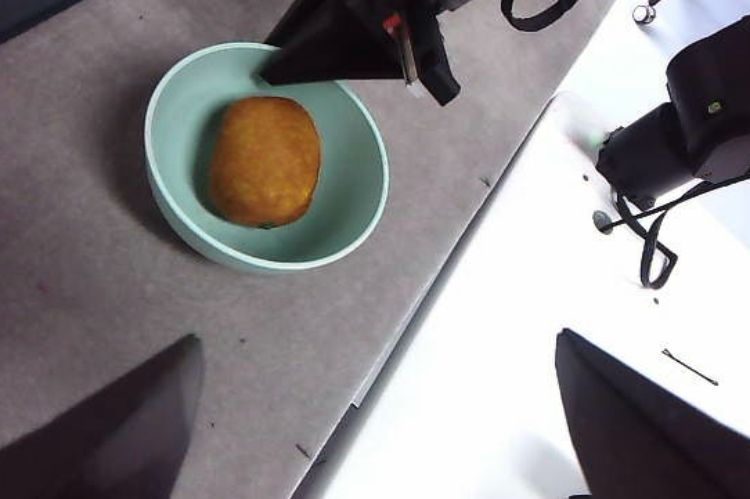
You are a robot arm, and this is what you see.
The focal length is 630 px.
how far from the bowl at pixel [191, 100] are the gripper tips right now roughly 23.2 centimetres
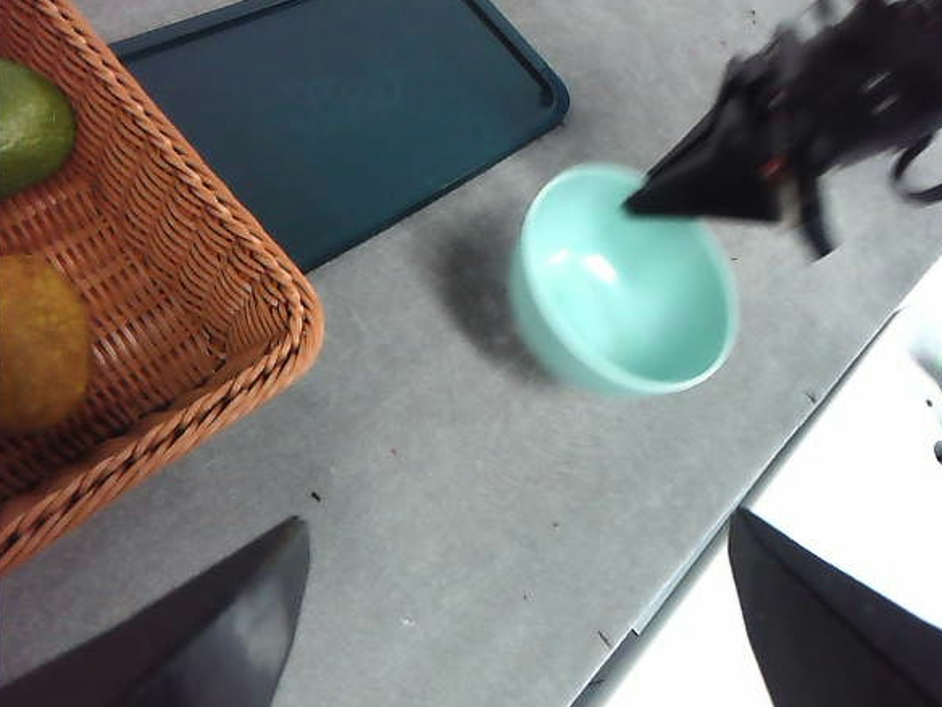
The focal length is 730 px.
how far from the mint-green bowl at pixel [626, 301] are the gripper tips right now roughly 31.9 centimetres
